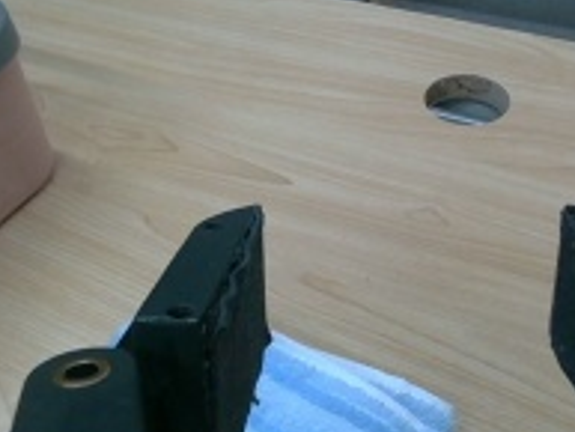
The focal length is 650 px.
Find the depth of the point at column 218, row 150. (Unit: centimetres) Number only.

36

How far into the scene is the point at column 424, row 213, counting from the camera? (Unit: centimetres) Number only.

31

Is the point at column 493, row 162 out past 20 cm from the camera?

yes

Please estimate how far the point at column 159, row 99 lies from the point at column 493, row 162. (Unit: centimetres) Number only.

20

